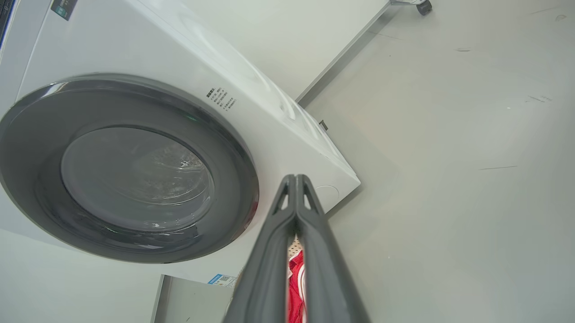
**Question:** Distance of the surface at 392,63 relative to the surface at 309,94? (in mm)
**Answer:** It comes to 409 millimeters.

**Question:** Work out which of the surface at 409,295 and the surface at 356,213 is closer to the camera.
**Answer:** The surface at 409,295 is closer.

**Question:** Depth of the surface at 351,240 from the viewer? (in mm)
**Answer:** About 554 millimeters.

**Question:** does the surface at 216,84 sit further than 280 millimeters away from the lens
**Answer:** Yes

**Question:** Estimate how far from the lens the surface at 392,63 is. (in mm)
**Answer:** Maybe 772 millimeters.

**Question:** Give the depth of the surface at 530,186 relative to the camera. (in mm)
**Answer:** Roughly 351 millimeters from the viewpoint.

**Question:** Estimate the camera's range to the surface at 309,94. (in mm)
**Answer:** About 1082 millimeters from the camera.

